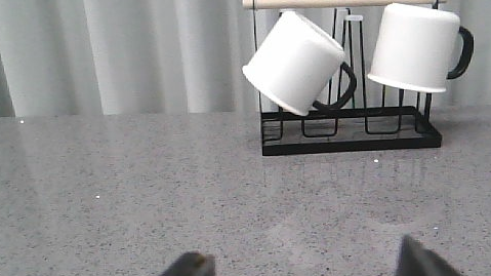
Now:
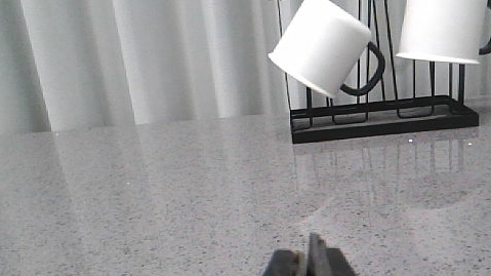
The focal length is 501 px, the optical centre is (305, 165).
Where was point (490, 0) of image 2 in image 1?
[461, 28]
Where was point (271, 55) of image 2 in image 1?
[244, 69]
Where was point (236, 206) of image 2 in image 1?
[204, 235]
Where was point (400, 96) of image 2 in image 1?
[369, 104]
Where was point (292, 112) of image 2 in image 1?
[263, 115]
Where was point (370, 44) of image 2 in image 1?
[343, 64]
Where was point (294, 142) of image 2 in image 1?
[264, 153]
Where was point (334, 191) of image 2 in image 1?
[300, 222]
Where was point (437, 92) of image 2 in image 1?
[404, 103]
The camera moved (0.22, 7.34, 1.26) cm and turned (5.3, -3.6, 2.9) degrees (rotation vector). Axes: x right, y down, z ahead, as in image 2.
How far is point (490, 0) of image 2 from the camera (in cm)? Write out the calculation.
In image 1: (461, 28)
Lens distortion: small
Corrected for the turn = (461, 28) rotated by (-5.3, 3.6, -2.9) degrees = (486, 66)
Shift in y = 66 - 0 = 66 px
Pixels from centre = 66 - 165 = -99 px
Depth = (focal length * move down - pixels from centre * move ahead) / shift = (501 * 7.34 - (-99) * 1.26) / 66 = (3677.34 - (-124.74)) / 66 = 3802.08 / 66 = 57.6 cm
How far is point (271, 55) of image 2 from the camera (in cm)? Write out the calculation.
In image 1: (244, 69)
Lens distortion: small
Corrected for the turn = (244, 69) rotated by (-5.3, 3.6, -2.9) degrees = (273, 119)
Shift in y = 119 - 55 = 64 px
Pixels from centre = 119 - 165 = -46 px
Depth = (focal length * move down - pixels from centre * move ahead) / shift = (501 * 7.34 - (-46) * 1.26) / 64 = (3677.34 - (-57.96)) / 64 = 3735.3 / 64 = 58.4 cm
